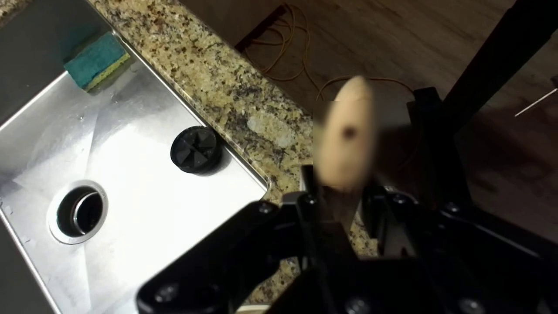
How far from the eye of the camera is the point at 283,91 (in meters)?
0.39

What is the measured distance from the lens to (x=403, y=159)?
117.9cm

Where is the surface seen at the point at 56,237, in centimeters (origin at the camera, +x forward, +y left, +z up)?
(55.3, 38.9, -13.7)

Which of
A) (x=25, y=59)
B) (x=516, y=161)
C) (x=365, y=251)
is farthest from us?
(x=516, y=161)

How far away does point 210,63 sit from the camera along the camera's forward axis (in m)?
0.42

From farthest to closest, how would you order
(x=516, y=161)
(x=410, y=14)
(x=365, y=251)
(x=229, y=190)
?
1. (x=410, y=14)
2. (x=516, y=161)
3. (x=229, y=190)
4. (x=365, y=251)

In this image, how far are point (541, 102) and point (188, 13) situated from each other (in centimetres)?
129.0

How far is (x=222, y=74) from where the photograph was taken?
410 millimetres

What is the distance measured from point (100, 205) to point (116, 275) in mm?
128

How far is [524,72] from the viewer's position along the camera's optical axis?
1198mm

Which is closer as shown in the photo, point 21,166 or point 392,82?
point 21,166

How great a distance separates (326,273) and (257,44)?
1.43 meters

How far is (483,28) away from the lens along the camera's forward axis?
4.123 ft

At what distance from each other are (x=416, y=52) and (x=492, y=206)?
64.1cm

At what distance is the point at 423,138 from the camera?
112.5cm

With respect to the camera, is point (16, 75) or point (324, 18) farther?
point (324, 18)

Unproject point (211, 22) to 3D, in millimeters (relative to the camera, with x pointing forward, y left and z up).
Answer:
(1146, 248, 483)

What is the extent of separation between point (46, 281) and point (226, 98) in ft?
1.45

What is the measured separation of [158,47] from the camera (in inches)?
17.26

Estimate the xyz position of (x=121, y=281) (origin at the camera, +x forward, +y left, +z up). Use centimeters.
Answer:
(51.7, 25.8, -20.0)

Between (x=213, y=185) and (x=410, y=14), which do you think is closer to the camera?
(x=213, y=185)

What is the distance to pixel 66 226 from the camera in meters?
0.56

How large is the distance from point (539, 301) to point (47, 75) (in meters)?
0.78
